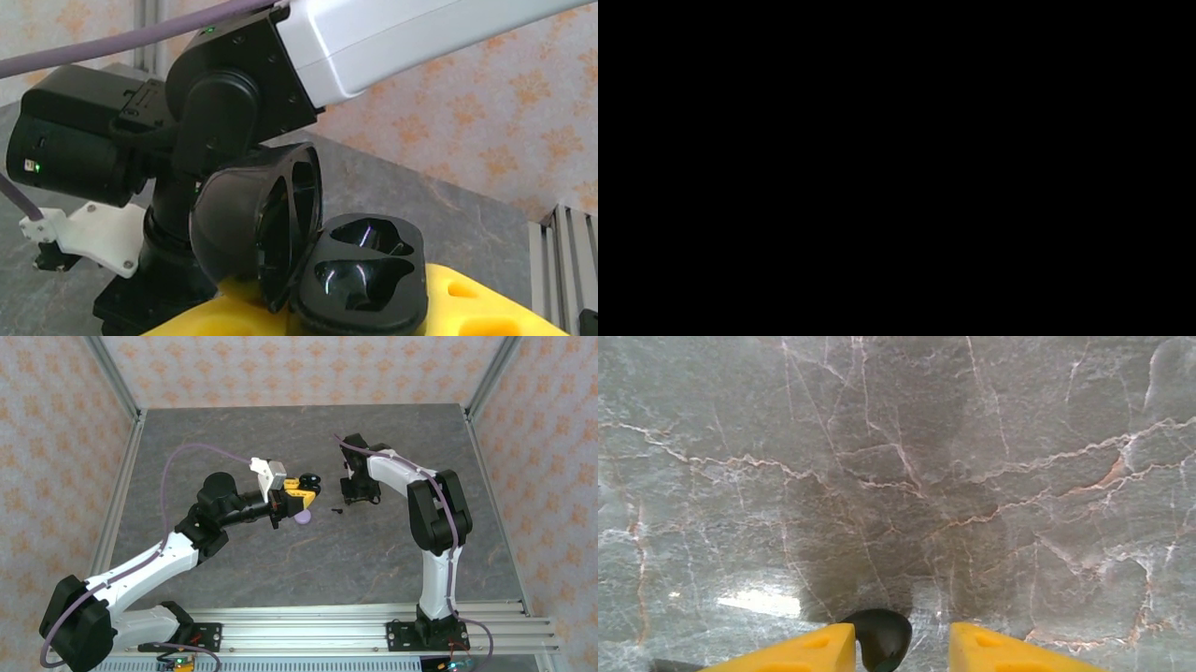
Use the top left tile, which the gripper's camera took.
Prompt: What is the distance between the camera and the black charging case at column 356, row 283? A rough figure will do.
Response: 8 centimetres

